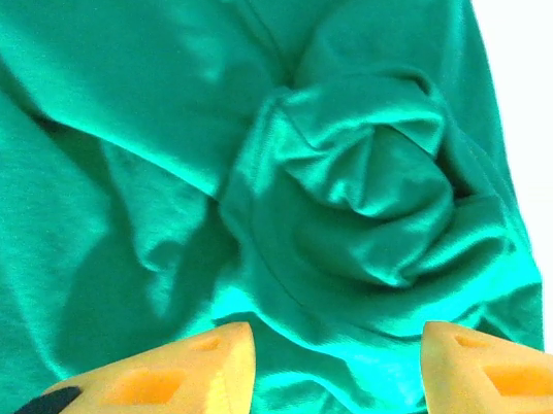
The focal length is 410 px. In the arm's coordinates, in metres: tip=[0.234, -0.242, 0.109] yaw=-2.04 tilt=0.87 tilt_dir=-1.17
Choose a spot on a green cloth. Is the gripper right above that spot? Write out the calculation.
Green cloth: pixel (367, 222)
Spot straight below the gripper: (238, 318)
Offset right in the image ≈ 0.041 m
Offset up in the image ≈ 0.033 m
Image right, in the arm's axes = (cos(yaw), sin(yaw)) = (cos(-2.04), sin(-2.04)) = (-0.452, -0.892)
Image up, in the arm's axes = (-sin(yaw), cos(yaw)) = (0.892, -0.452)
Move = offset right * image right + offset up * image up = 0.041 * (-0.452, -0.892) + 0.033 * (0.892, -0.452) = (0.011, -0.051) m
Goal = tip + move = (0.234, -0.242) + (0.011, -0.051) = (0.245, -0.293) m
Distance to move = sqrt(0.011^2 + (-0.051)^2) = 0.052 m
Lined up (within 0.02 m)? 0.052 >= 0.02, so no
